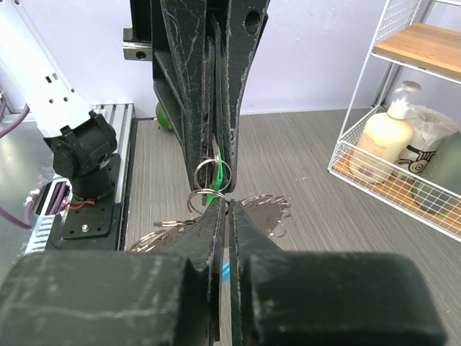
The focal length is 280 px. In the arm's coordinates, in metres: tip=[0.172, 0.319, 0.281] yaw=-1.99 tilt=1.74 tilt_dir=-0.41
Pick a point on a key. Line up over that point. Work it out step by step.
Key: at (217, 177)
Where the gripper would land: (226, 206)
Gap right in the image ≈ -0.006 m
Gap up in the image ≈ 0.002 m
Image right, in the arm's axes = (cos(yaw), sin(yaw)) = (cos(-1.99), sin(-1.99)) = (-0.407, -0.913)
Image up, in the arm's axes = (-sin(yaw), cos(yaw)) = (0.913, -0.407)
Move = gap right × image right + gap up × image up = -0.006 × (-0.407, -0.913) + 0.002 × (0.913, -0.407) = (0.004, 0.005) m
Target = tip + move = (0.172, 0.319) + (0.004, 0.005) = (0.176, 0.324) m
Length of the move = √(0.004² + 0.005²) = 0.006 m
Already lined up (within 0.02 m)? 0.006 < 0.02, so yes
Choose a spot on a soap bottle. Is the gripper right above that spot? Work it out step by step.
Soap bottle: at (386, 137)
Where the gripper would land: (226, 206)
Gap right in the image ≈ 0.270 m
Gap up in the image ≈ 0.298 m
Image right, in the arm's axes = (cos(yaw), sin(yaw)) = (cos(-1.99), sin(-1.99)) = (-0.407, -0.913)
Image up, in the arm's axes = (-sin(yaw), cos(yaw)) = (0.913, -0.407)
Move = gap right × image right + gap up × image up = 0.270 × (-0.407, -0.913) + 0.298 × (0.913, -0.407) = (0.162, -0.368) m
Target = tip + move = (0.172, 0.319) + (0.162, -0.368) = (0.334, -0.049) m
Length of the move = √(0.162² + (-0.368)²) = 0.402 m
Lined up (within 0.02 m)? 0.402 ≥ 0.02, so no
